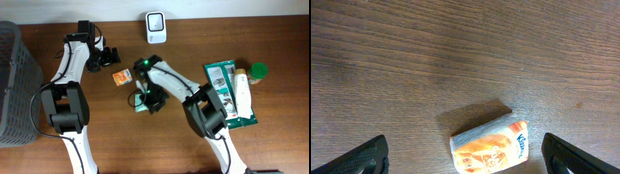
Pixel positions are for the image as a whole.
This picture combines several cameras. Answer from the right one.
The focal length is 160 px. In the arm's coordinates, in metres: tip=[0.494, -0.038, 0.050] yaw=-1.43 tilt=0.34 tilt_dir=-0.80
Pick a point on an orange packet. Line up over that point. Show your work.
Orange packet: pixel (492, 146)
Where the gripper would land: (447, 107)
Error right in the image: about 0.036 m
Error up in the image: about -0.031 m
Image right, in the arm's axes = (cos(yaw), sin(yaw)) = (cos(-1.43), sin(-1.43)) = (0.140, -0.990)
Image up, in the arm's axes = (-sin(yaw), cos(yaw)) = (0.990, 0.140)
Move = error right * image right + error up * image up = 0.036 * (0.140, -0.990) + (-0.031) * (0.990, 0.140) = (-0.026, -0.040) m
New position = tip + move = (0.494, -0.038) + (-0.026, -0.040) = (0.468, -0.078) m
Distance to move = sqrt((-0.026)^2 + (-0.040)^2) = 0.048 m
Lined up before the move (within 0.02 m)? 0.048 >= 0.02, so no
